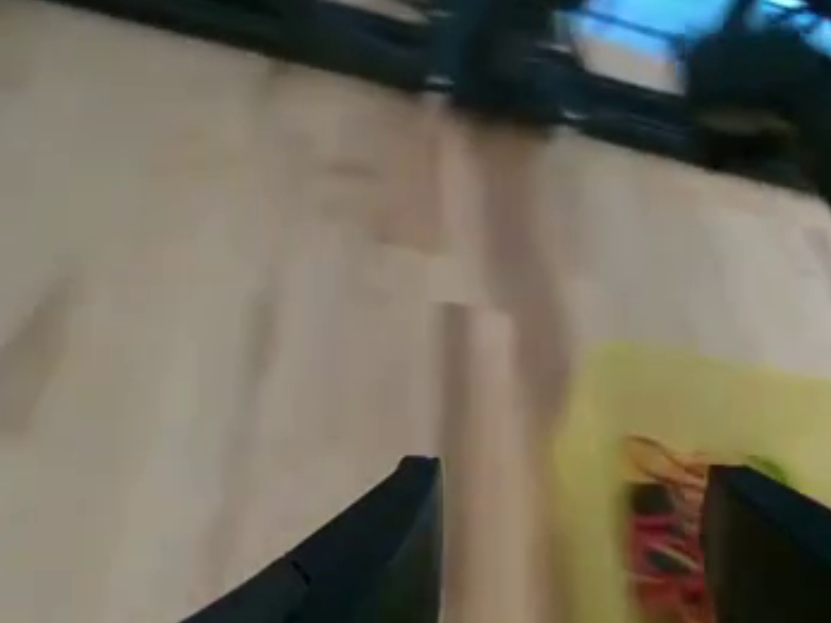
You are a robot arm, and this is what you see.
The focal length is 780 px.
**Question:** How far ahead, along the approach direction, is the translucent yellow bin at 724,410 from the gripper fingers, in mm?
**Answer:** 295 millimeters

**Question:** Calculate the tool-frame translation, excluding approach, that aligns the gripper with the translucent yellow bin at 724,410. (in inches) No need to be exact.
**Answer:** right by 4 inches / down by 5 inches

